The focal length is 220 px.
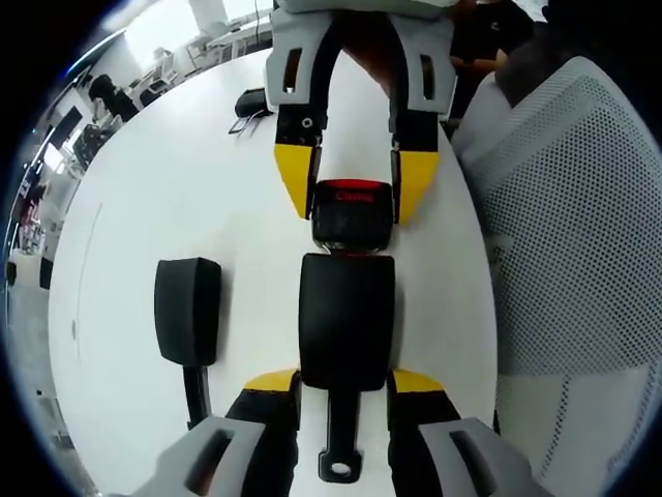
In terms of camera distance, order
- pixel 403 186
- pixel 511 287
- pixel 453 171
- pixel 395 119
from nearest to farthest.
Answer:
1. pixel 395 119
2. pixel 403 186
3. pixel 511 287
4. pixel 453 171

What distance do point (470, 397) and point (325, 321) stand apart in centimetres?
11.6

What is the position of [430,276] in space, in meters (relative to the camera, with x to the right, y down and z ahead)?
(0.059, 0.009, 0.136)

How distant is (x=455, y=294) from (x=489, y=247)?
0.066 meters

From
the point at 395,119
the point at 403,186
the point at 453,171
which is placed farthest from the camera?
the point at 453,171

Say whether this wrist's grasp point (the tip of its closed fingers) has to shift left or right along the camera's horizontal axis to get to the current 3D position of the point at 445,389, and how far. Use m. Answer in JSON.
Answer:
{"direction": "right", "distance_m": 0.065}

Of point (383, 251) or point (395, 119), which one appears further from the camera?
point (383, 251)

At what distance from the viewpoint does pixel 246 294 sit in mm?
139

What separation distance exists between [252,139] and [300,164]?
12.4cm

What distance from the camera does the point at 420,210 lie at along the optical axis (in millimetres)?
150

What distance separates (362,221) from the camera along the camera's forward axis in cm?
12.3

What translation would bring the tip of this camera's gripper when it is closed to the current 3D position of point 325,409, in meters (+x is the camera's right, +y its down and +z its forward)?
(-0.013, 0.033, 0.000)

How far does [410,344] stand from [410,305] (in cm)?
2.4

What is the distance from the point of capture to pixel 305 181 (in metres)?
0.115

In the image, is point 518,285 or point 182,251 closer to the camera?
point 518,285

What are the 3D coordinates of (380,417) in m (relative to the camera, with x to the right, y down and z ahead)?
(0.025, 0.098, 0.112)

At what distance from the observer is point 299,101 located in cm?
8.9

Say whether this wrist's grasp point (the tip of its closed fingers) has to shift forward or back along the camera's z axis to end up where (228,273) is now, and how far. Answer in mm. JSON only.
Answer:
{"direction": "forward", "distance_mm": 28}

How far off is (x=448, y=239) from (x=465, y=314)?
0.054 m

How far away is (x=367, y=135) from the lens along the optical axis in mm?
174

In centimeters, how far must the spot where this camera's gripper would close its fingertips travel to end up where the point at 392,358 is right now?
2.9

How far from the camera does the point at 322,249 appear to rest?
0.473 ft

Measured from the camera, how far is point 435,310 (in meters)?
0.130

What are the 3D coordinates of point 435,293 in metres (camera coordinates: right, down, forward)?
(0.062, 0.020, 0.133)

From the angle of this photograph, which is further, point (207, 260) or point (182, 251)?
point (182, 251)

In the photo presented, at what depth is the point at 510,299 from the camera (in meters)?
0.136

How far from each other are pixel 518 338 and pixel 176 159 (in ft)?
1.296
